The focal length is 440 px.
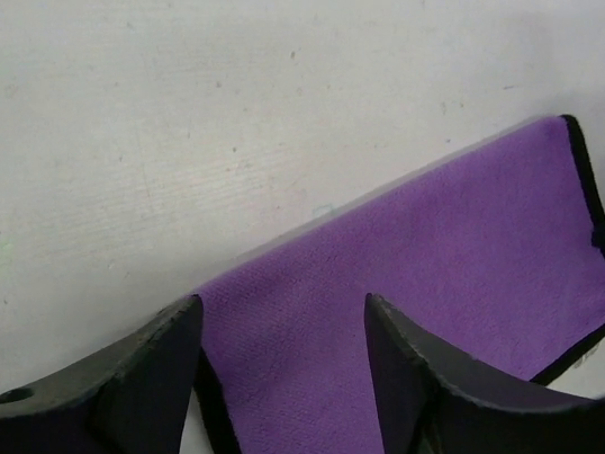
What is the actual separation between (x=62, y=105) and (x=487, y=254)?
233 millimetres

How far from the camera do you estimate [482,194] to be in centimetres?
26.3

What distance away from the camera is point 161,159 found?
0.625ft

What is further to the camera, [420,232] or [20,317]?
[420,232]

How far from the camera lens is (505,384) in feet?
0.245

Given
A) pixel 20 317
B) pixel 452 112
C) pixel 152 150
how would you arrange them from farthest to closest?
pixel 452 112, pixel 152 150, pixel 20 317

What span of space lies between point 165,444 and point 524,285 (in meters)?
0.238

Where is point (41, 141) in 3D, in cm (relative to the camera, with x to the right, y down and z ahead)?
(-10.2, -3.3, 17.1)

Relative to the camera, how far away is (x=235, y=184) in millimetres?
204

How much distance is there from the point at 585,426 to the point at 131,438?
7.9 cm

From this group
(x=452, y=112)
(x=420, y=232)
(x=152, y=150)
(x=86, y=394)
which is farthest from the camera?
(x=452, y=112)

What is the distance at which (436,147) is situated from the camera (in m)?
0.259

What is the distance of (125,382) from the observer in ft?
0.272

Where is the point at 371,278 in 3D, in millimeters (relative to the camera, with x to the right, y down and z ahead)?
(36, 27, 225)

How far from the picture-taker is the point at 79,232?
0.174 meters

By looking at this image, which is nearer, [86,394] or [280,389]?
[86,394]

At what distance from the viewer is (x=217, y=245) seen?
197 millimetres

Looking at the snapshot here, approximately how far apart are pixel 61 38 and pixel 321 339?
17.1 cm

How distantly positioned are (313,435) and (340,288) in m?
0.069

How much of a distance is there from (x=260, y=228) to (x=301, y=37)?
102mm

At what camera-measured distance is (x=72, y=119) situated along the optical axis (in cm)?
17.7

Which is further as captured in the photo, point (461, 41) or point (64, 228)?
point (461, 41)

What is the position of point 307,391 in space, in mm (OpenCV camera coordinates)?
(2, 76, 203)
